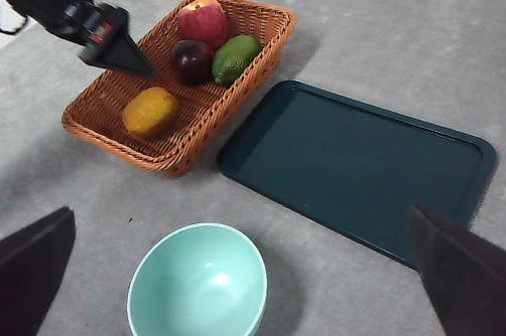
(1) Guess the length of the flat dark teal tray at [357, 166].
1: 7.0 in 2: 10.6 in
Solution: 2
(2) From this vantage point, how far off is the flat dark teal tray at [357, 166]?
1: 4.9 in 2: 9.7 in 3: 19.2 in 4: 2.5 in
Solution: 3
